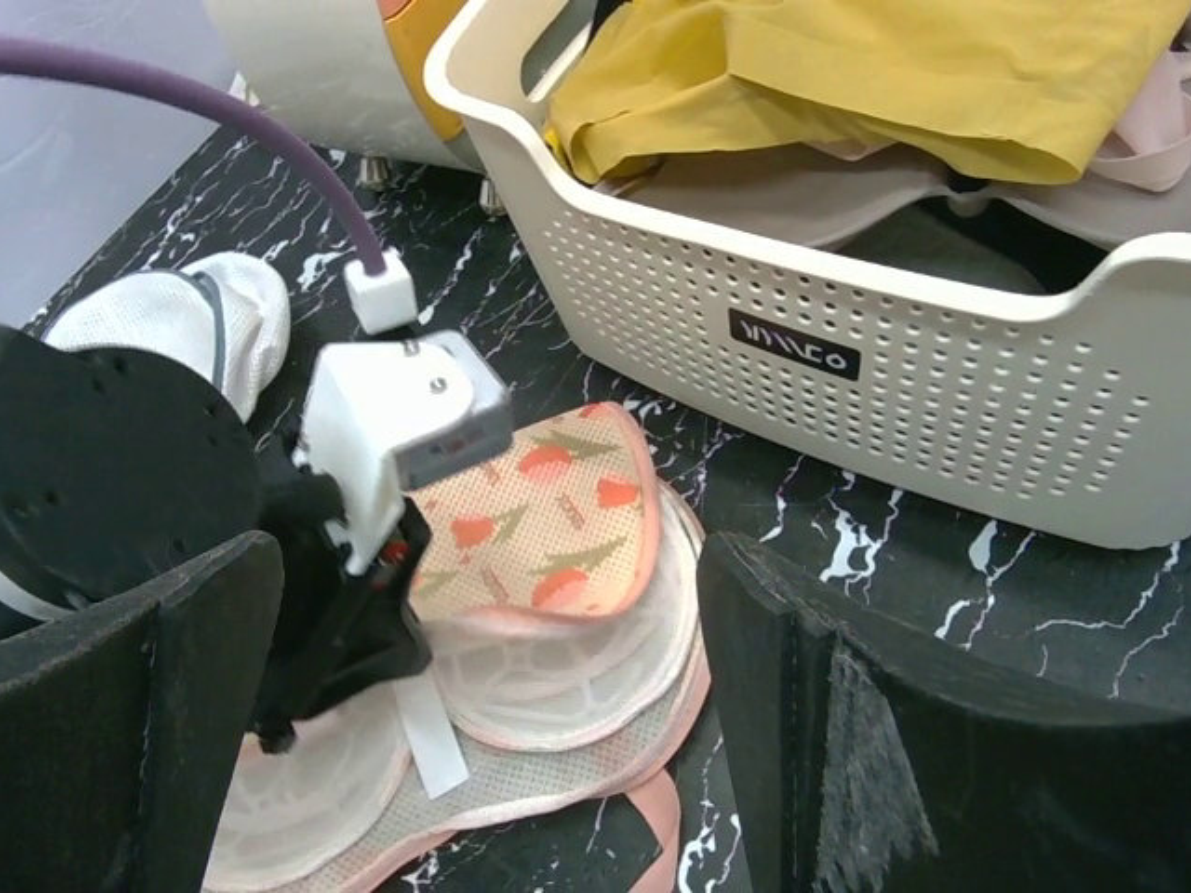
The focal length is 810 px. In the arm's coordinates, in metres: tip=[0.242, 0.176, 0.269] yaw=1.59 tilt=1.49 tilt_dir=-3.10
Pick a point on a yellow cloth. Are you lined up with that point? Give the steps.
Yellow cloth: pixel (992, 82)
Going straight down, the gripper lands at: (692, 811)
Gap right in the picture ≈ 0.156 m
Gap up in the picture ≈ 0.184 m
Picture right, in the arm's axes = (cos(yaw), sin(yaw)) = (cos(1.59), sin(1.59)) = (-0.019, 1.000)
Picture up, in the arm's axes = (-sin(yaw), cos(yaw)) = (-1.000, -0.019)
Move = gap right × picture right + gap up × picture up = 0.156 × (-0.019, 1.000) + 0.184 × (-1.000, -0.019) = (-0.187, 0.153) m
Goal = tip + move = (0.242, 0.176) + (-0.187, 0.153) = (0.055, 0.329) m
Length of the move = √((-0.187)² + 0.153²) = 0.242 m
Lined up (within 0.02 m)? 0.242 ≥ 0.02, so no
